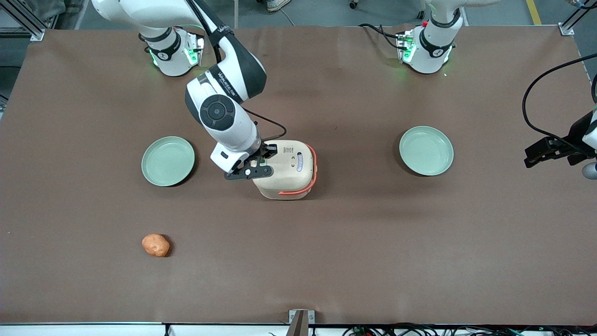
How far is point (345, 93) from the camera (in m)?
1.252
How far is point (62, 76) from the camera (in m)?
1.306
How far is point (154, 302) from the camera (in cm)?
98.3
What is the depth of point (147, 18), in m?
0.612
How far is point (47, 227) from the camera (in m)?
1.075
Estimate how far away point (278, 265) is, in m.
1.021
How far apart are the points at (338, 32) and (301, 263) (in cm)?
98.7
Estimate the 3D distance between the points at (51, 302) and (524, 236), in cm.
157.3
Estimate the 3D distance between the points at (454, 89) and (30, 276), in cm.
167.9
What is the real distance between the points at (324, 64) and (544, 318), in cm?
115.8
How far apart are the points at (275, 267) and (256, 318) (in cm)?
16.2
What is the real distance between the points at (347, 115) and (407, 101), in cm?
24.9
